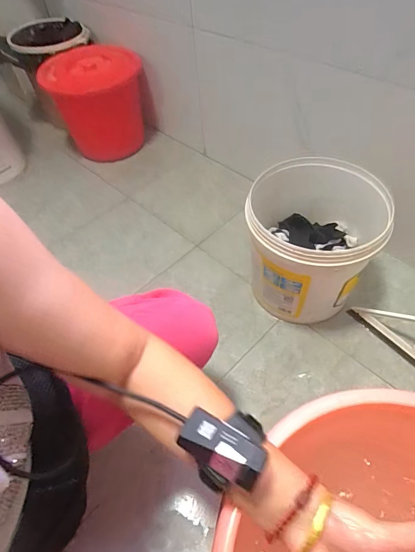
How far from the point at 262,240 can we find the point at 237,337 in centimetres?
25.6

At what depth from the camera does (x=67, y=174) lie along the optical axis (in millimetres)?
1168

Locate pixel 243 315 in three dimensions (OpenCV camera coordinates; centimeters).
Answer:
(8.3, 9.0, 82.9)

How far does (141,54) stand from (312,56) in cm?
65.9

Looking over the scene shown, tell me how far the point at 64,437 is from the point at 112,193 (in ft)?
2.65

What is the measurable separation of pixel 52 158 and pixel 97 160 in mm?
146

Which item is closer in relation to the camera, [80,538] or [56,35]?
[80,538]

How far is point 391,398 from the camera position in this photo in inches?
14.96

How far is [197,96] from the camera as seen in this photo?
1.14 m

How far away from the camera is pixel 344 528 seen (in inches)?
10.63

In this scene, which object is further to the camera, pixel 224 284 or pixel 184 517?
pixel 224 284

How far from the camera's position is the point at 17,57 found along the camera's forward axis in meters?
1.16

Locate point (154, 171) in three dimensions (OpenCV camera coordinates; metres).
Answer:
(-0.173, -0.340, 1.179)

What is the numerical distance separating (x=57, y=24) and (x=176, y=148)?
24.88 inches

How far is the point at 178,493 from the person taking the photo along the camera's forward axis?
60.8cm

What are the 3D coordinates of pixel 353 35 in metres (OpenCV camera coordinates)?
(0.247, -0.406, 0.612)

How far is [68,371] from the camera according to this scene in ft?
0.96

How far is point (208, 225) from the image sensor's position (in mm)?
1016

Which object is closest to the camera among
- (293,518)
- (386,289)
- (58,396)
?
(293,518)

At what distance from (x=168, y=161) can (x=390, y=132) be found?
27.78 inches

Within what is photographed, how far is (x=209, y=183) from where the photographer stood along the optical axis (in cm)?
112.3

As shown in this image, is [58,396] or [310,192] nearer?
[58,396]

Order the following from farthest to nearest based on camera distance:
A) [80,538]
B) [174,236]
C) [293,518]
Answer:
1. [174,236]
2. [80,538]
3. [293,518]
